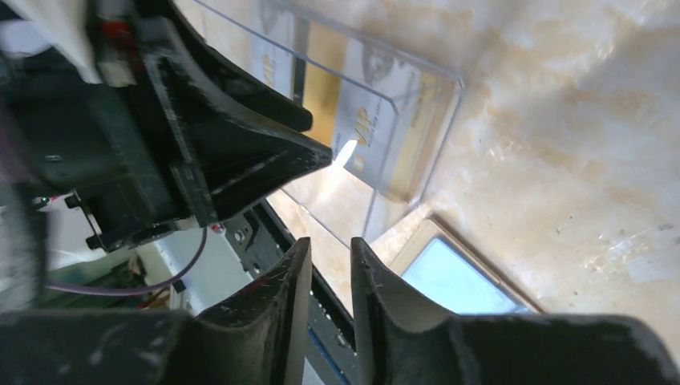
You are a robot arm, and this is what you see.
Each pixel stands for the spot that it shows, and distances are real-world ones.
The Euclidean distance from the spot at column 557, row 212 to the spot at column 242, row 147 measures 0.16 meters.
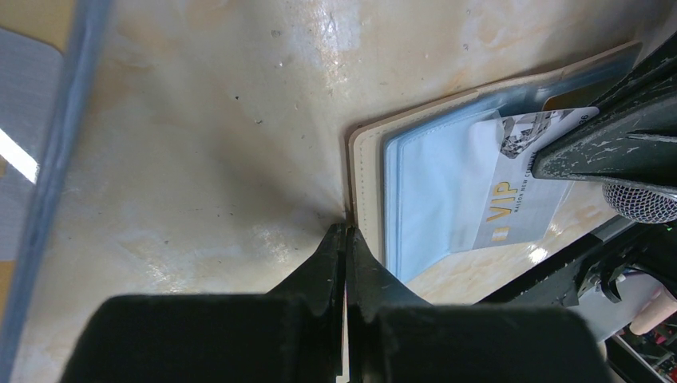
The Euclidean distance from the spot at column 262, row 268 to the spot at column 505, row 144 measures 0.12 meters.
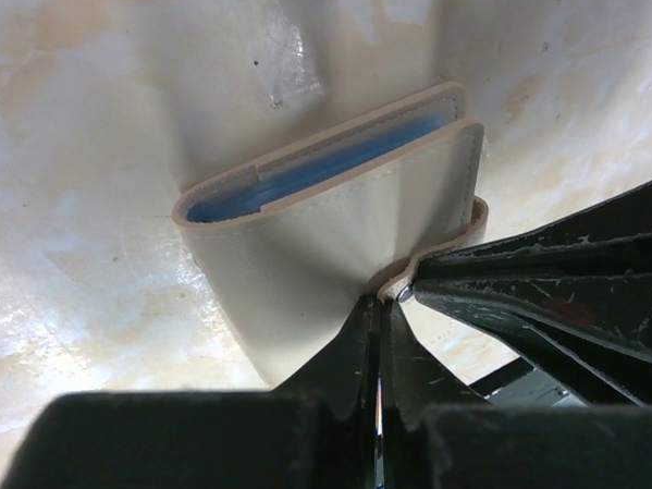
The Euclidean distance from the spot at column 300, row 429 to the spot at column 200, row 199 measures 0.08 meters.
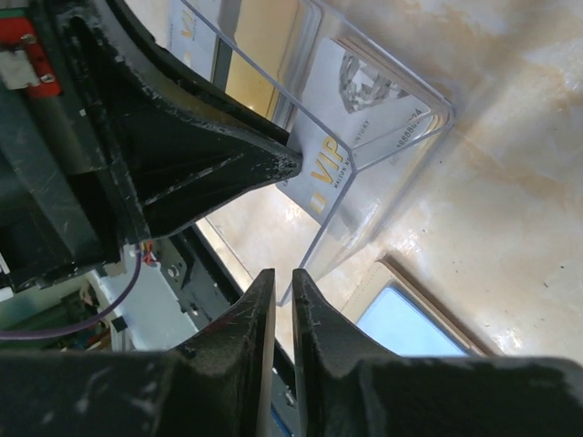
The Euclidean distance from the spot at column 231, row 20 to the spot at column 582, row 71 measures 0.17 meters.
